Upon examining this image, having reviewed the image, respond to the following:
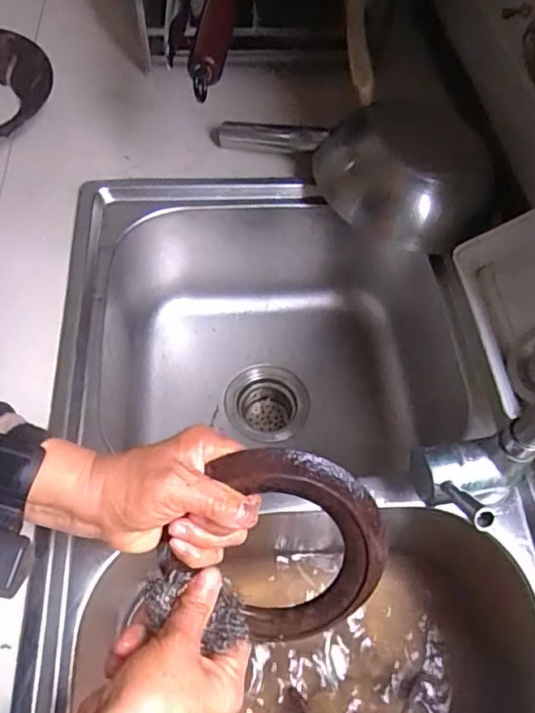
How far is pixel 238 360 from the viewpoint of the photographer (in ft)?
2.52

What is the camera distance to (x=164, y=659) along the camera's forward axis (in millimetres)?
312

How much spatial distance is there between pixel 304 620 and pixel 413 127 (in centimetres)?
52.2

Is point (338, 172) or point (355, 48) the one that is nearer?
point (355, 48)

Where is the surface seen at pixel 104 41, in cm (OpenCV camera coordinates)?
(-26.0, -50.4, 89.2)

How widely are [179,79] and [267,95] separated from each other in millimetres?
127

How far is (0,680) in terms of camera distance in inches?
15.60

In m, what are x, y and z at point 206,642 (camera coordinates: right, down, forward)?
(-0.039, 0.180, 0.351)

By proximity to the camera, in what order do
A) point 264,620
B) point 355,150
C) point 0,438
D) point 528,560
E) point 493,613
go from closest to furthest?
point 0,438, point 264,620, point 528,560, point 493,613, point 355,150

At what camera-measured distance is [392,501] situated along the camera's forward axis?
18.96 inches

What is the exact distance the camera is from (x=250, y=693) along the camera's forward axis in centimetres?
53.0

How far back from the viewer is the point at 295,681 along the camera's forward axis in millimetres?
533

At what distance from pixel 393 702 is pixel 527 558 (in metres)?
0.20

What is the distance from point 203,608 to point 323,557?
0.860ft

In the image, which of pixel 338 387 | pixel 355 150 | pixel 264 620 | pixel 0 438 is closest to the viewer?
pixel 0 438

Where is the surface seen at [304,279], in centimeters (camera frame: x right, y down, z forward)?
(5.2, -10.9, 78.5)

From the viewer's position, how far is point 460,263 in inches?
23.59

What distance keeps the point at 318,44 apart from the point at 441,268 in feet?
1.17

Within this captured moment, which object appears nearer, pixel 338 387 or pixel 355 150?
pixel 355 150

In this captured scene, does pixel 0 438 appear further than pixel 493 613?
No

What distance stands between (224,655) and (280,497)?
151mm

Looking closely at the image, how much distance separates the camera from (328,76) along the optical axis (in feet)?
2.60

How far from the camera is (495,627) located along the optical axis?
1.827ft
